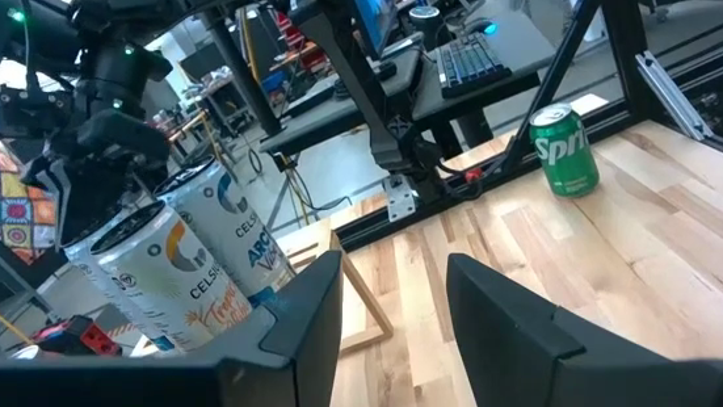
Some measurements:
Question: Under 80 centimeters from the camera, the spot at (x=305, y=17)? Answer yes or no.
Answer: yes

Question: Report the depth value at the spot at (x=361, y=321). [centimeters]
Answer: 60.0 centimeters

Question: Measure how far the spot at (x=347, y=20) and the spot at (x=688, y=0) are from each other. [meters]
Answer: 3.597 meters

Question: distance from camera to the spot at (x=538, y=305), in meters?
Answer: 0.075 meters

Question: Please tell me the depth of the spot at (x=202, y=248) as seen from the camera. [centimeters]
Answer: 29.0 centimeters

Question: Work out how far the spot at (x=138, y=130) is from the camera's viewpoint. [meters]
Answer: 0.332 meters

